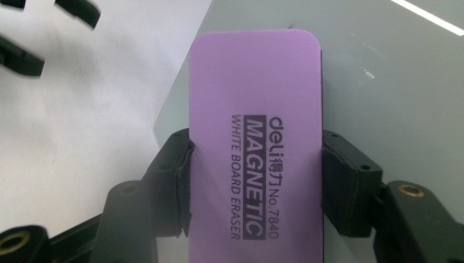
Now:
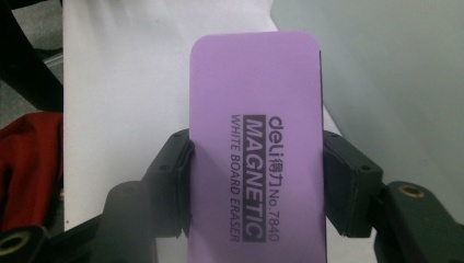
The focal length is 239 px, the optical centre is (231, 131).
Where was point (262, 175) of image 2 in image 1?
moved
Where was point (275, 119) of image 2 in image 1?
moved
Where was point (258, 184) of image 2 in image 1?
moved
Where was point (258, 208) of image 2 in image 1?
moved
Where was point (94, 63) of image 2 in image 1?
out of view
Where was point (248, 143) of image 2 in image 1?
moved
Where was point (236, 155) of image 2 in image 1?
moved
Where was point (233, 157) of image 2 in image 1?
moved
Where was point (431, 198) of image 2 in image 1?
on the gripper
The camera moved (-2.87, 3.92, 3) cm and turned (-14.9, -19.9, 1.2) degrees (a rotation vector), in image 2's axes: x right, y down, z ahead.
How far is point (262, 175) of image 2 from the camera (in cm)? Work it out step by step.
In image 1: it moved, so can't triangulate
Depth by eye ≈ 8.6 cm
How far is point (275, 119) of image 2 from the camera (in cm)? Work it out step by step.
In image 1: it moved, so can't triangulate
Depth by eye ≈ 8.7 cm
